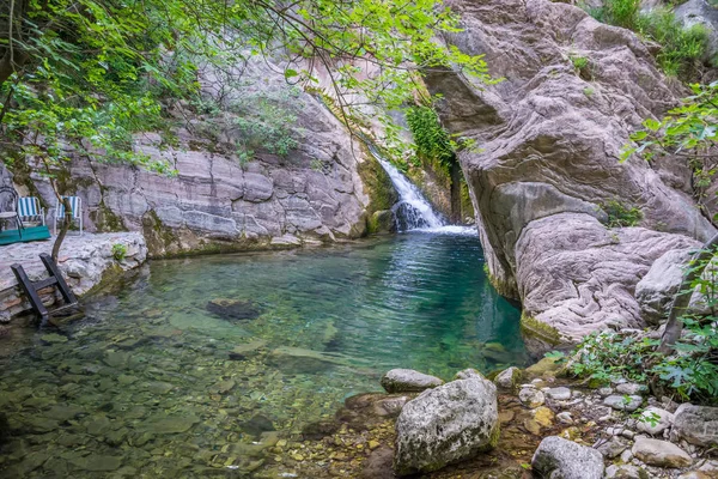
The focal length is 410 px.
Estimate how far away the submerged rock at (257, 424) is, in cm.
416.8
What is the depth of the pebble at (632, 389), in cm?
344.5
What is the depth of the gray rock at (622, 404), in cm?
328.1
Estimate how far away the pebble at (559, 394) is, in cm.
377.9
